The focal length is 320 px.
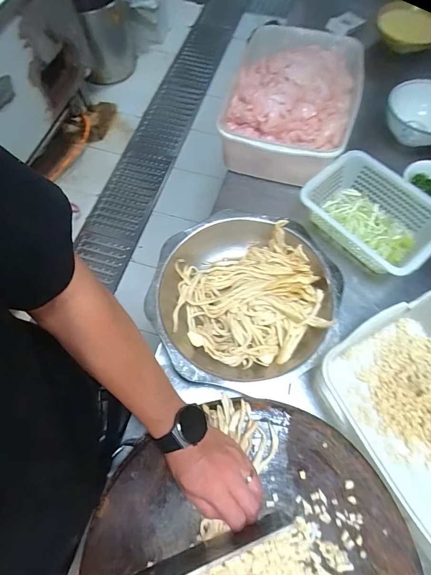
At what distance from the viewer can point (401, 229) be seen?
0.681 metres

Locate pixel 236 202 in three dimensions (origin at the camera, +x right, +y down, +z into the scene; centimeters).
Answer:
(5.1, -20.5, 78.0)

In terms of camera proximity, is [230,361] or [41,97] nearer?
[230,361]

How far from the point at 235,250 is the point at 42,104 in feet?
3.783

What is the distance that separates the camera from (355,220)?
67.4 centimetres

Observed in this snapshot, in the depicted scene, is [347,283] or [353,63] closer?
[347,283]

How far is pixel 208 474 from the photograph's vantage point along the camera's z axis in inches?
15.01

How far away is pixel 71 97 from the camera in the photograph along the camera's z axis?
62.02 inches

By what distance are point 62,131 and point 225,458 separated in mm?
1808

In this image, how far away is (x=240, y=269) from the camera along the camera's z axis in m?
0.632

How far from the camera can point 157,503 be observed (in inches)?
16.95

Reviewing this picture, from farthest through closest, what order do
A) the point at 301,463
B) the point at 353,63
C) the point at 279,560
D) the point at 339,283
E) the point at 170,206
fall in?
the point at 170,206 → the point at 353,63 → the point at 339,283 → the point at 301,463 → the point at 279,560

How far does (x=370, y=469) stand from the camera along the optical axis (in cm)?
44.7

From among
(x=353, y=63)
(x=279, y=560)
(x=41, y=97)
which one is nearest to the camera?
(x=279, y=560)

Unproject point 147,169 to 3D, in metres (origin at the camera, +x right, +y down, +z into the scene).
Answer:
(-0.359, -0.626, 1.710)

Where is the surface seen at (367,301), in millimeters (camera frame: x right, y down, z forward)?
(309, 28, 655)

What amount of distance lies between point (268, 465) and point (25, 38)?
1504 millimetres

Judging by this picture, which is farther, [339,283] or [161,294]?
[161,294]

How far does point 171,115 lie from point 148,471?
178.4 centimetres

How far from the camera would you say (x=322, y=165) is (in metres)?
0.667

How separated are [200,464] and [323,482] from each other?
0.179m

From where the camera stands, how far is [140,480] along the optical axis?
1.444 ft

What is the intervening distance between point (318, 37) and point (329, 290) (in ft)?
2.046
